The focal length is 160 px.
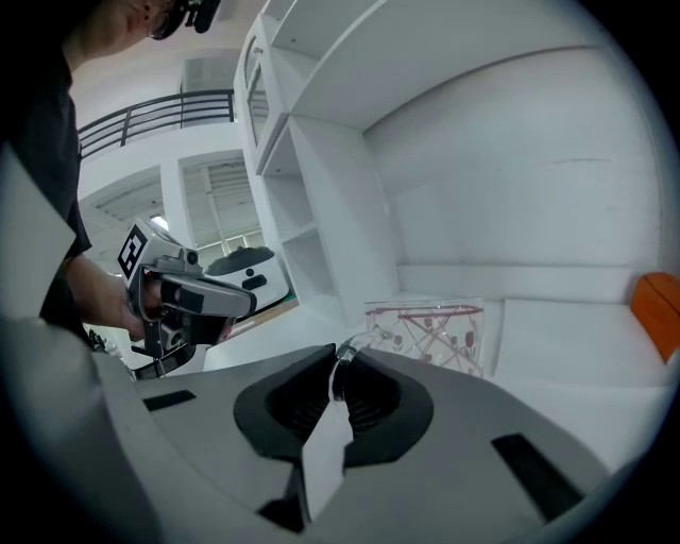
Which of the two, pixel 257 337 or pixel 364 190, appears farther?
pixel 257 337

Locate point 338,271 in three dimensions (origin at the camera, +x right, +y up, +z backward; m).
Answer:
(-0.005, -0.004, -0.340)

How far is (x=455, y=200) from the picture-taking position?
303 millimetres

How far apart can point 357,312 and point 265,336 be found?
28.2 cm

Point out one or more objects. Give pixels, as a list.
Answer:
- cup (431, 334)

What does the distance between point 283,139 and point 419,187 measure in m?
0.36

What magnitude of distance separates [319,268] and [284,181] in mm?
345

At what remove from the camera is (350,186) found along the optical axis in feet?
1.16

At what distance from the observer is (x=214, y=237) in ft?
13.27

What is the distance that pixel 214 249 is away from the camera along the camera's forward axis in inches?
173.83

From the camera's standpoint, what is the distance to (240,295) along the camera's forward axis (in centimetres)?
14.8

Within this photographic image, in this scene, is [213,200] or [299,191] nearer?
[299,191]

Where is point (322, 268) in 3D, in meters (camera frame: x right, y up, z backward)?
(-0.071, 0.006, -0.616)

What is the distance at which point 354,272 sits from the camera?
366 mm

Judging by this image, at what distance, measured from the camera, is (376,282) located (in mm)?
412

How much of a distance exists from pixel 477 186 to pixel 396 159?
0.701ft

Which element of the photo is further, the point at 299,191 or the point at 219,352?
the point at 299,191

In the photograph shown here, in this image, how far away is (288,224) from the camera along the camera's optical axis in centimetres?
53.5
